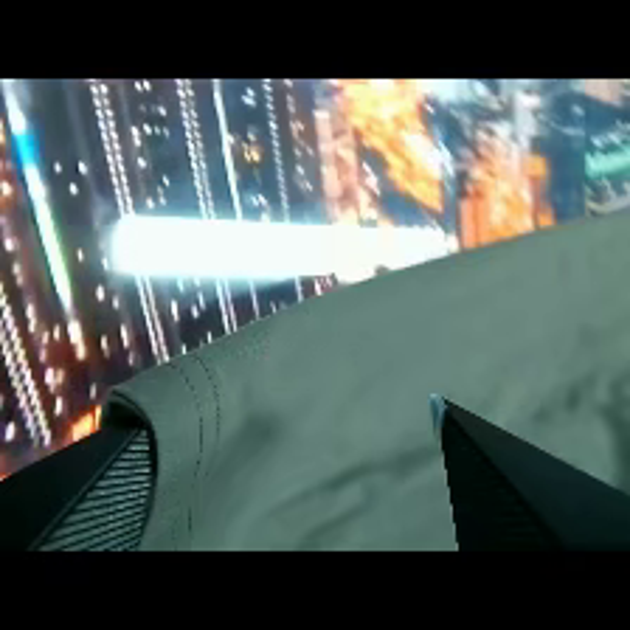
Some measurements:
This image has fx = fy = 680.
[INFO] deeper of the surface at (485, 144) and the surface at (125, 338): the surface at (485, 144)
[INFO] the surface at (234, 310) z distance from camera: 10 inches
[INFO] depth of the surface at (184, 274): 10 inches
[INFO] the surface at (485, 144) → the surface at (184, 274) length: 6 inches
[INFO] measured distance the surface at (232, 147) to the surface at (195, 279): 2 inches
